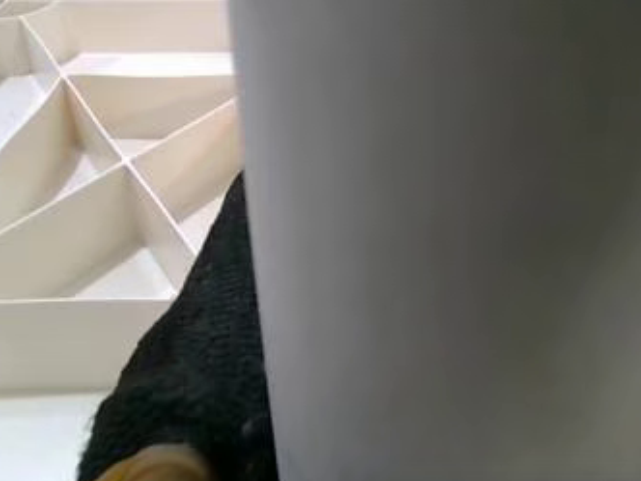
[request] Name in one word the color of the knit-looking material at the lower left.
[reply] Black
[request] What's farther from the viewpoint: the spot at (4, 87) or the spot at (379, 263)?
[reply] the spot at (4, 87)
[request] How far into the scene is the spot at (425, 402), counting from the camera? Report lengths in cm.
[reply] about 6.0 cm
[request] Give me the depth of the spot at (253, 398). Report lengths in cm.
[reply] about 6.5 cm
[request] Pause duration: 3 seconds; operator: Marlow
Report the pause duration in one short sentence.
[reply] The pause duration is 3 seconds.
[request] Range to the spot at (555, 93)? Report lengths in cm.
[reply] about 4.7 cm
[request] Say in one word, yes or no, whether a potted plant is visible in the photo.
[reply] No
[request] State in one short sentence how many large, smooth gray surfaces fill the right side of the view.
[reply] There is one large, smooth gray surface.
